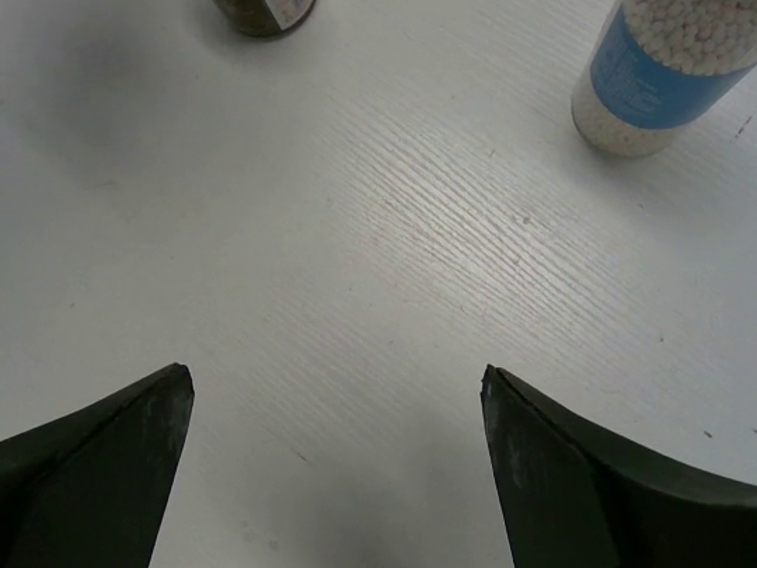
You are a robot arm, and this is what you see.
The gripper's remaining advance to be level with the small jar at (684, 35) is 10.6 cm.
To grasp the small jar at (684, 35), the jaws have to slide right.
